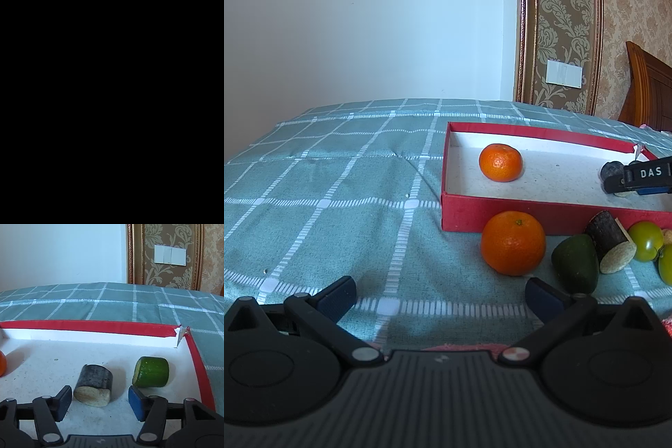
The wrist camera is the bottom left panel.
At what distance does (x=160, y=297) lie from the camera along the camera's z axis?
16.59 inches

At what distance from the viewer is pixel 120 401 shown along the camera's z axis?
161 millimetres

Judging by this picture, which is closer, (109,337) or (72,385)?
(72,385)

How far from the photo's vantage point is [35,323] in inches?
9.77

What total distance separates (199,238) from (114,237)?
1.432ft

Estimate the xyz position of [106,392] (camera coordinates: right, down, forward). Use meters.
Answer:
(-0.005, 0.050, 0.141)

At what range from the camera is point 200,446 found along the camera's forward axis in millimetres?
45

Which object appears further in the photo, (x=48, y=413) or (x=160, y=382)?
(x=160, y=382)

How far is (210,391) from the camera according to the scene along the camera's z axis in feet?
0.414

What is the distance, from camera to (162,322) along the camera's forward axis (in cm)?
30.7

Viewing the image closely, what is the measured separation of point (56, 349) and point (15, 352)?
0.231 ft

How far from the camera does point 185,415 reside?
6.9 cm

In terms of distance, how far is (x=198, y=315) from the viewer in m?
0.338

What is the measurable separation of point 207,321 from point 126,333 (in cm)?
20.6

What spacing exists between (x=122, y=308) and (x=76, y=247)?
0.527 metres

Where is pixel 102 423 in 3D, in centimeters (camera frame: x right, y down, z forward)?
(-0.8, 8.1, 13.9)

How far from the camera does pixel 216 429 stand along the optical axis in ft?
0.171

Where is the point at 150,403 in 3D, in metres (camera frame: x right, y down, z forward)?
(0.024, 0.040, 0.091)

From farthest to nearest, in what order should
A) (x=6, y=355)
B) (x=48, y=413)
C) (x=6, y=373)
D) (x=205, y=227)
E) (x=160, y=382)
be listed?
(x=205, y=227) > (x=6, y=355) > (x=6, y=373) > (x=160, y=382) > (x=48, y=413)

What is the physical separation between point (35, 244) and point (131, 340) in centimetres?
72.5

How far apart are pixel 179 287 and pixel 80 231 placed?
556 mm

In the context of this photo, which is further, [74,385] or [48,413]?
[74,385]

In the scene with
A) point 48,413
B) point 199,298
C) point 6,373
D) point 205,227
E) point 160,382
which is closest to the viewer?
point 48,413
